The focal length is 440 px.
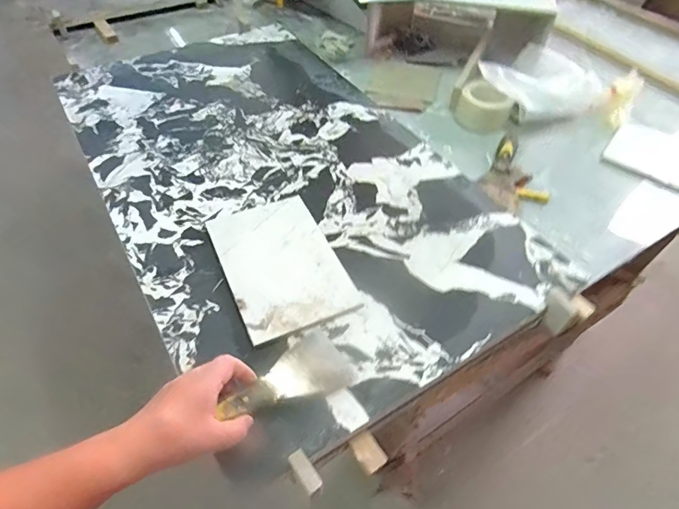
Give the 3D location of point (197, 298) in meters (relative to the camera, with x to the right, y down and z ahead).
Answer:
(-0.189, 0.059, 0.580)

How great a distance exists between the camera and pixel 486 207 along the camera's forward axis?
698mm

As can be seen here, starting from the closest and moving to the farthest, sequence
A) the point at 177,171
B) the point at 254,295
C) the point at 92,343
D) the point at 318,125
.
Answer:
the point at 254,295 < the point at 177,171 < the point at 318,125 < the point at 92,343

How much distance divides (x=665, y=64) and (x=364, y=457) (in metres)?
1.23

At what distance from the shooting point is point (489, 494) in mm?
1253

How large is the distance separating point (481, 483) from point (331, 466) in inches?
18.34

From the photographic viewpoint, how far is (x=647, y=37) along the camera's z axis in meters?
1.19

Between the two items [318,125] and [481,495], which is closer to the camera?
[318,125]

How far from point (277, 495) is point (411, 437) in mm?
439

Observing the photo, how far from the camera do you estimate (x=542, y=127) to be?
2.925ft

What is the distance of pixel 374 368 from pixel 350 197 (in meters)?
0.30

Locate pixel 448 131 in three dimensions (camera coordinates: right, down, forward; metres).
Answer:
(0.218, -0.248, 0.890)

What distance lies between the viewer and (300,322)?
554 mm

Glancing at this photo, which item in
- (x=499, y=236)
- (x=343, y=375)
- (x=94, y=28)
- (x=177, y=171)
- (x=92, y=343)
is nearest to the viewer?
(x=343, y=375)

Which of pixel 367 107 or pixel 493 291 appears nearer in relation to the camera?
pixel 493 291

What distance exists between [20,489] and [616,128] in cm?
106.4

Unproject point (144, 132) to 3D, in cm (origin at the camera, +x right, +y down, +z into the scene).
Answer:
(-36.3, -22.6, 81.6)

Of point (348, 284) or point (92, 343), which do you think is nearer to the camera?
point (348, 284)

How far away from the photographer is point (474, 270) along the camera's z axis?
62.2 centimetres

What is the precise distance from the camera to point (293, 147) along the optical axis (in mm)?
791

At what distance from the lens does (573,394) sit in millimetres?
1380

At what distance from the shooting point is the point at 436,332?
0.56m

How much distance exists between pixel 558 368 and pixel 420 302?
1118mm
